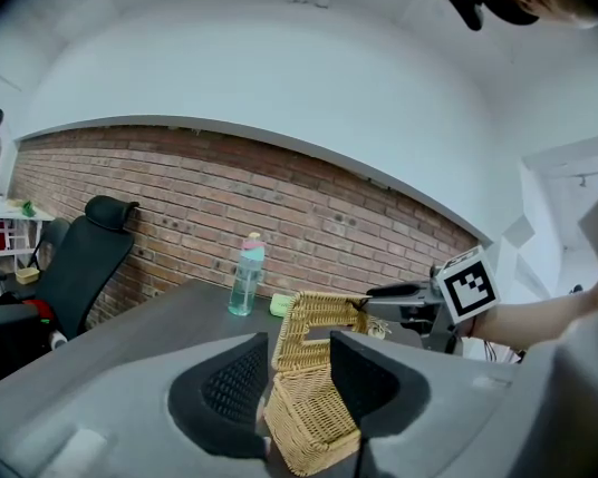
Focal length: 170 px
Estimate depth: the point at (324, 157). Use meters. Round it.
About 0.70 m.
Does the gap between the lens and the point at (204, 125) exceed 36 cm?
Yes.
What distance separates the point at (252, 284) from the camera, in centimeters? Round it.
About 54 cm.
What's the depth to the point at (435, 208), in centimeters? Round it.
About 76 cm.
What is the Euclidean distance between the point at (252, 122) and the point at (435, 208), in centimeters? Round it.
About 100 cm.
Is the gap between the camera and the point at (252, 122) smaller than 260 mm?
No.
